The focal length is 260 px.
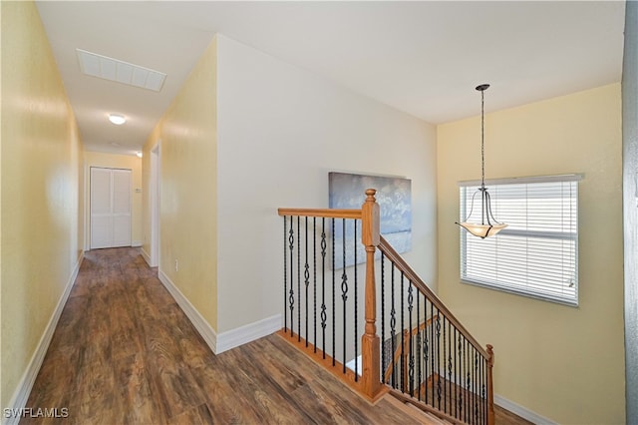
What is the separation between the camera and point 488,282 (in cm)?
391

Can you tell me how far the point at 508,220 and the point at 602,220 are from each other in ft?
3.08

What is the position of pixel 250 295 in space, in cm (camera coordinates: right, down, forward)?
(-57, 69, 218)

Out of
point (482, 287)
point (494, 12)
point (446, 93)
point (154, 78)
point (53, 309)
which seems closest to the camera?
point (494, 12)

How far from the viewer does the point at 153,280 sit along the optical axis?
3725 millimetres

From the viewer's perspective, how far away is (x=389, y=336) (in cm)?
387

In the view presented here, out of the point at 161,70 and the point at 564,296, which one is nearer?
the point at 161,70

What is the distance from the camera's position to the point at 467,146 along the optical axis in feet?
13.5

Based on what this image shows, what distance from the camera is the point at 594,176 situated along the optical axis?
307 cm

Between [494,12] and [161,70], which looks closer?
[494,12]

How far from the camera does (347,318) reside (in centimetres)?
297

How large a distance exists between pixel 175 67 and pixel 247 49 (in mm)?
849

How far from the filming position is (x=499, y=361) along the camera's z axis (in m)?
3.75

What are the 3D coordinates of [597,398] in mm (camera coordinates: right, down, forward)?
(3218, 2147, 3020)

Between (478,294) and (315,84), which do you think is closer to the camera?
(315,84)

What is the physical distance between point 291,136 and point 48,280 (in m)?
2.33

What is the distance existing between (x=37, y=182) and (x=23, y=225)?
48 cm

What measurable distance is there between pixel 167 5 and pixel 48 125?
1.49m

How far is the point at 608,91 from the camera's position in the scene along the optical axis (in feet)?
9.67

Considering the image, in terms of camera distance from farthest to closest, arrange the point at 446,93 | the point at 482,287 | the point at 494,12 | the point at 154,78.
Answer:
the point at 482,287
the point at 446,93
the point at 154,78
the point at 494,12

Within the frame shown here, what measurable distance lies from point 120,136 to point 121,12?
3.81m

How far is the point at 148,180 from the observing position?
5.09 m

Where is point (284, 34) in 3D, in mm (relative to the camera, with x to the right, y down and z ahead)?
(-269, -1390, 2043)
